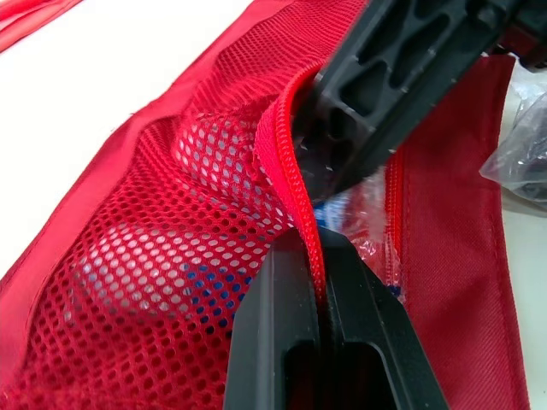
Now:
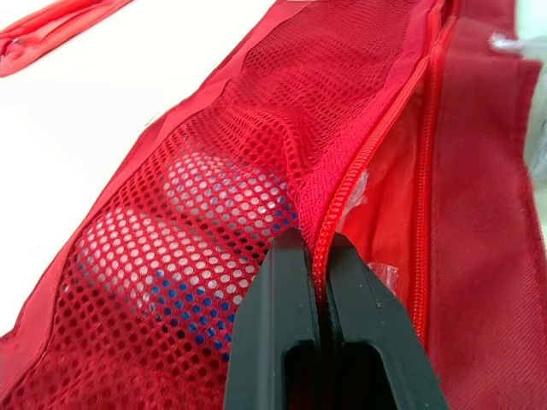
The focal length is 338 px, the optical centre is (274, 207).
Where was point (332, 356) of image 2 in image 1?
on the gripper
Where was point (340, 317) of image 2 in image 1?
on the gripper
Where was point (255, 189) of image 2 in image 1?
[140, 240]
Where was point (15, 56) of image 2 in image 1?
out of view
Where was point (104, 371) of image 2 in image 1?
out of view
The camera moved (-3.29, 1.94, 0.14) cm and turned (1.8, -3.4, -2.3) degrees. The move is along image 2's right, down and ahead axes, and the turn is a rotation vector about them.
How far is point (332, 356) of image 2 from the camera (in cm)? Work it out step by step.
In image 1: it moves with the camera, so can't triangulate
Estimated depth ≈ 6.1 cm
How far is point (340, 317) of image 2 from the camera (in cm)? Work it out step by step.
In image 1: it moves with the camera, so can't triangulate
Estimated depth ≈ 6.0 cm
